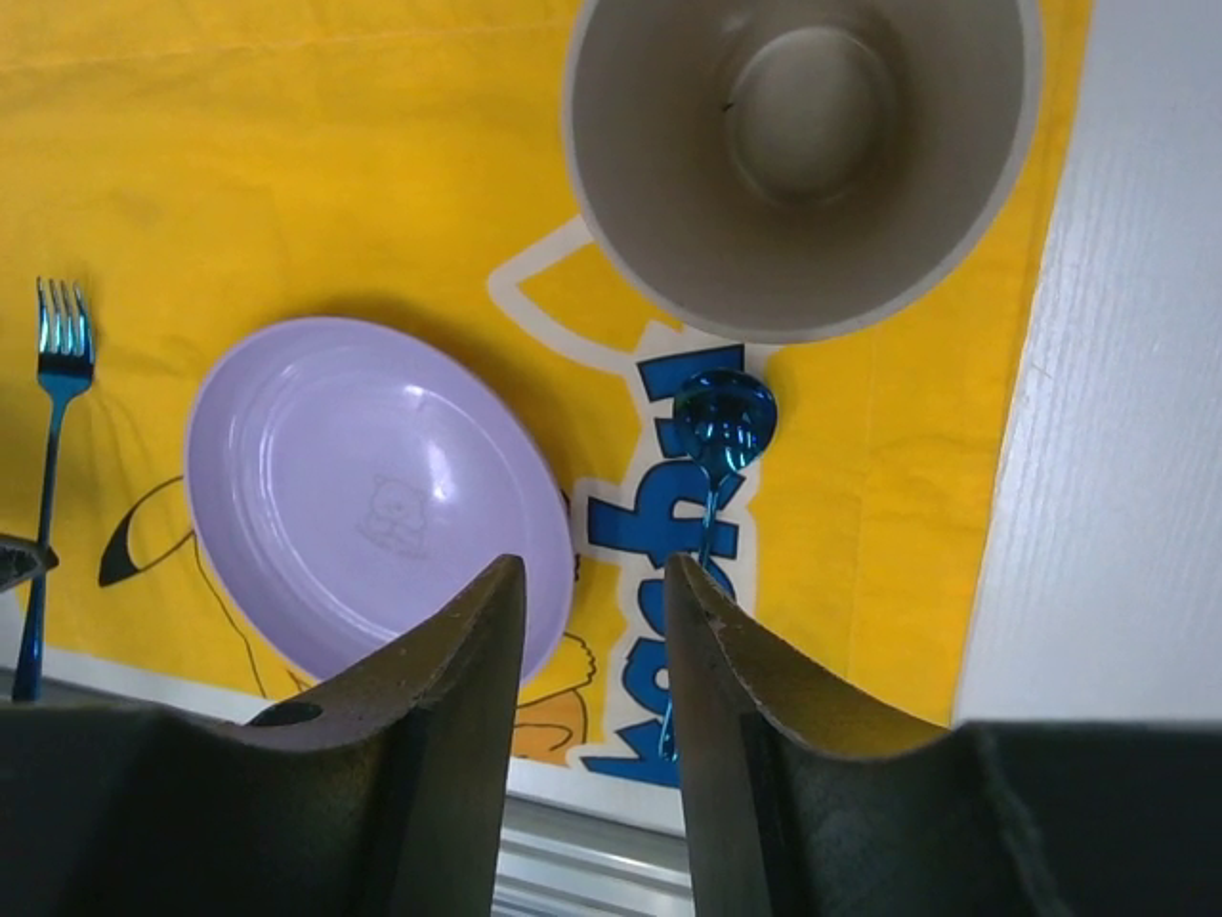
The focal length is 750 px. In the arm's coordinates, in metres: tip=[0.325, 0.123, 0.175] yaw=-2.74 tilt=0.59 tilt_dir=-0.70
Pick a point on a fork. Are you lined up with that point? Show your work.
Fork: pixel (65, 329)
Spot straight below the gripper: (701, 399)
Error right in the picture: about -0.324 m
Error up in the picture: about 0.002 m
Picture right, in the arm's axes = (cos(yaw), sin(yaw)) = (cos(-2.74), sin(-2.74)) = (-0.920, -0.391)
Picture up, in the arm's axes = (-sin(yaw), cos(yaw)) = (0.391, -0.920)
Move = error right * picture right + error up * picture up = -0.324 * (-0.920, -0.391) + 0.002 * (0.391, -0.920) = (0.299, 0.125) m
Goal = tip + move = (0.325, 0.123) + (0.299, 0.125) = (0.624, 0.248) m
Length of the move = sqrt(0.299^2 + 0.125^2) = 0.324 m
Lined up (within 0.02 m)? 0.324 >= 0.02, so no
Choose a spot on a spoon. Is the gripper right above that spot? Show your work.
Spoon: pixel (722, 405)
Spot straight below the gripper: (701, 399)
Error right in the picture: about 0.008 m
Error up in the picture: about -0.001 m
Picture right, in the arm's axes = (cos(yaw), sin(yaw)) = (cos(-2.74), sin(-2.74)) = (-0.920, -0.391)
Picture up, in the arm's axes = (-sin(yaw), cos(yaw)) = (0.391, -0.920)
Move = error right * picture right + error up * picture up = 0.008 * (-0.920, -0.391) + (-0.001) * (0.391, -0.920) = (-0.008, -0.002) m
Goal = tip + move = (0.325, 0.123) + (-0.008, -0.002) = (0.317, 0.121) m
Length of the move = sqrt((-0.008)^2 + (-0.002)^2) = 0.008 m
Lined up (within 0.02 m)? 0.008 < 0.02, so yes
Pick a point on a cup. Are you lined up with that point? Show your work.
Cup: pixel (787, 163)
Spot straight below the gripper: (701, 399)
Error right in the picture: about 0.022 m
Error up in the picture: about 0.080 m
Picture right, in the arm's axes = (cos(yaw), sin(yaw)) = (cos(-2.74), sin(-2.74)) = (-0.920, -0.391)
Picture up, in the arm's axes = (-sin(yaw), cos(yaw)) = (0.391, -0.920)
Move = error right * picture right + error up * picture up = 0.022 * (-0.920, -0.391) + 0.080 * (0.391, -0.920) = (0.011, -0.082) m
Goal = tip + move = (0.325, 0.123) + (0.011, -0.082) = (0.336, 0.041) m
Length of the move = sqrt(0.011^2 + (-0.082)^2) = 0.083 m
Lined up (within 0.02 m)? 0.083 >= 0.02, so no
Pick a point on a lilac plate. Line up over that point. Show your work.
Lilac plate: pixel (363, 476)
Spot straight below the gripper: (701, 399)
Error right in the picture: about -0.163 m
Error up in the picture: about -0.060 m
Picture right, in the arm's axes = (cos(yaw), sin(yaw)) = (cos(-2.74), sin(-2.74)) = (-0.920, -0.391)
Picture up, in the arm's axes = (-sin(yaw), cos(yaw)) = (0.391, -0.920)
Move = error right * picture right + error up * picture up = -0.163 * (-0.920, -0.391) + (-0.060) * (0.391, -0.920) = (0.127, 0.119) m
Goal = tip + move = (0.325, 0.123) + (0.127, 0.119) = (0.452, 0.242) m
Length of the move = sqrt(0.127^2 + 0.119^2) = 0.174 m
Lined up before moving (within 0.02 m)? 0.174 >= 0.02, so no
